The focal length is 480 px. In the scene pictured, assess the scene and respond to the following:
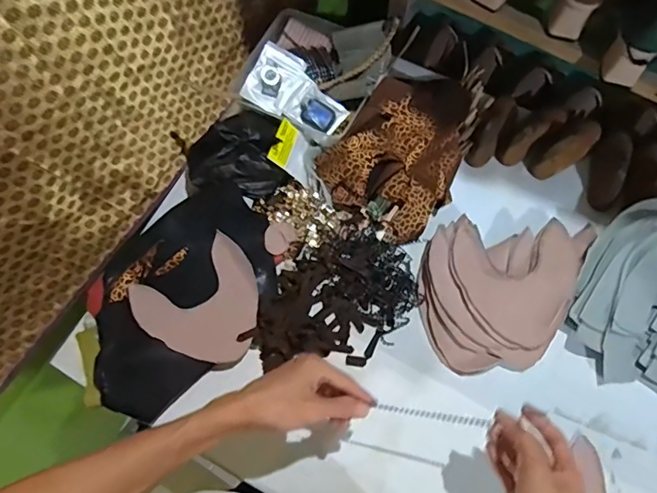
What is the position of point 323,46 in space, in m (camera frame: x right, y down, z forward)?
(-0.009, -0.334, 0.805)

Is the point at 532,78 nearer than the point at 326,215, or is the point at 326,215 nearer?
the point at 326,215

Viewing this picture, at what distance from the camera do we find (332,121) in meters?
0.754

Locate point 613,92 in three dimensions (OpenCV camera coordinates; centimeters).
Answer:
(54.5, -29.5, 91.8)

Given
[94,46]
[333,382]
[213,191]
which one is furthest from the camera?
[213,191]

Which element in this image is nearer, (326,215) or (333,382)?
(333,382)

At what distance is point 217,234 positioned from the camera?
70.2 cm

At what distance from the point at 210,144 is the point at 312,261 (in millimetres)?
222

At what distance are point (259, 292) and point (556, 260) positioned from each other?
1.379ft

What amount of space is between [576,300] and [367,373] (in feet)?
0.982

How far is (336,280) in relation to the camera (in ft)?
2.279

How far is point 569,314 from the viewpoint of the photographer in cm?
64.9

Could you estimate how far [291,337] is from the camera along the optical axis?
650mm

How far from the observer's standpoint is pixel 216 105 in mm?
882

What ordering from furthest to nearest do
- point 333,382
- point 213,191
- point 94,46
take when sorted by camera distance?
point 213,191 → point 94,46 → point 333,382

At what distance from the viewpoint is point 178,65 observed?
752 millimetres

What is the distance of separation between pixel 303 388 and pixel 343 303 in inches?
8.19

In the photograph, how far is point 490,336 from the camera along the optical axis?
652 mm

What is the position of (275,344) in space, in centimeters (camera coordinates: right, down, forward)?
(-7.0, 12.9, 64.1)

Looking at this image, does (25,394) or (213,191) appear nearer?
(213,191)

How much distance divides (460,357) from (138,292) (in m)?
0.447

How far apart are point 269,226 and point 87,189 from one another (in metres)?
0.278

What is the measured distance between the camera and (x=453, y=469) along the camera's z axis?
61.6 centimetres
